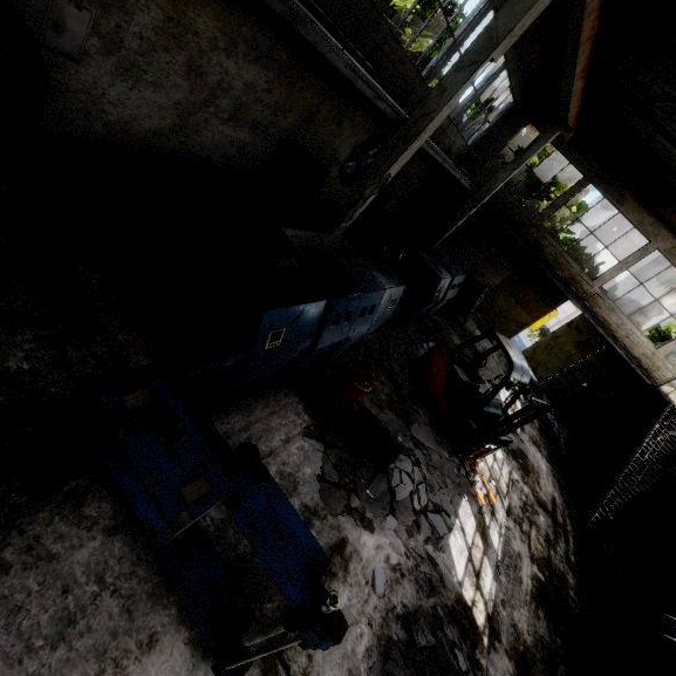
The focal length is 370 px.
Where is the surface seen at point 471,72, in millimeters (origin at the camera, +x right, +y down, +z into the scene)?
(2611, -5220, 7544)

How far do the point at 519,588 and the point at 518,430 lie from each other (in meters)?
6.81

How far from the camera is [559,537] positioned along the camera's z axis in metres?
10.3

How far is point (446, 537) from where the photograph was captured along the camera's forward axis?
694 cm

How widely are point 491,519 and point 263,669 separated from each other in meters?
6.38

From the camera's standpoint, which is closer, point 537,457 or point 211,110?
point 211,110

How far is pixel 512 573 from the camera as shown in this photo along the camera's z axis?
7681mm

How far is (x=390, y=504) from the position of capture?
21.1ft

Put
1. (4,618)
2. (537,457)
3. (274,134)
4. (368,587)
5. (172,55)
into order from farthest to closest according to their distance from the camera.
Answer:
1. (537,457)
2. (274,134)
3. (172,55)
4. (368,587)
5. (4,618)

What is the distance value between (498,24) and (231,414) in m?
8.52

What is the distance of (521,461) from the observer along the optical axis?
39.0ft

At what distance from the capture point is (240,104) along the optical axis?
832cm

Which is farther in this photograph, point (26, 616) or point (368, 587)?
point (368, 587)

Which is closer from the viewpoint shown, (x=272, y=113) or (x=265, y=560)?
(x=265, y=560)

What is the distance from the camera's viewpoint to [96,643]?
2946 millimetres

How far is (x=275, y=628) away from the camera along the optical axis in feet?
9.57

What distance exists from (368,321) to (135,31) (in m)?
6.13

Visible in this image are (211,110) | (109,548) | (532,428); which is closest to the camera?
(109,548)

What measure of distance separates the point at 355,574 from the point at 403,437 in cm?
324

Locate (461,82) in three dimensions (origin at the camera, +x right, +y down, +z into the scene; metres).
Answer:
(2.44, -5.10, 7.66)

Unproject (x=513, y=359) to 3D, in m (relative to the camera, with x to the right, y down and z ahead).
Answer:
(4.04, 0.50, 8.82)

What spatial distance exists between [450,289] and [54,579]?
42.0ft

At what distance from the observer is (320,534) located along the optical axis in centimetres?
507
